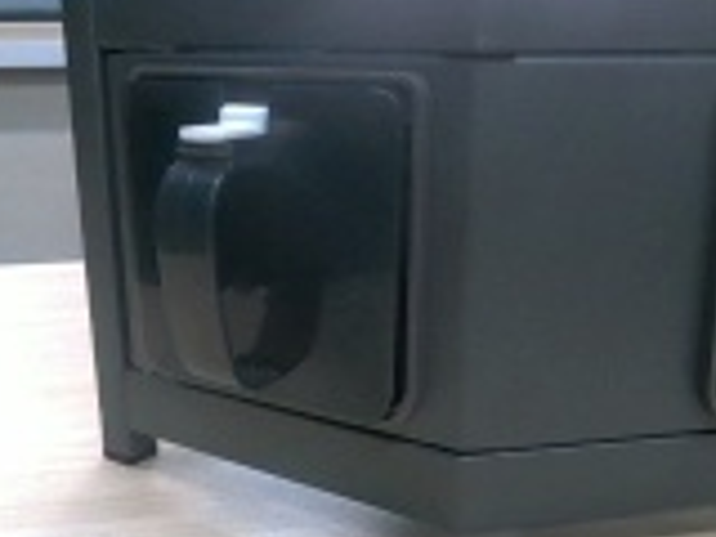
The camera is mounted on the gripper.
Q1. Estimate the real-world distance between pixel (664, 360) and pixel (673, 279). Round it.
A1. 2 cm

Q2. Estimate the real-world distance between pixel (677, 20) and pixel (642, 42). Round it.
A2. 1 cm

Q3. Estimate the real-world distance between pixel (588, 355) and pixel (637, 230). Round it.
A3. 3 cm

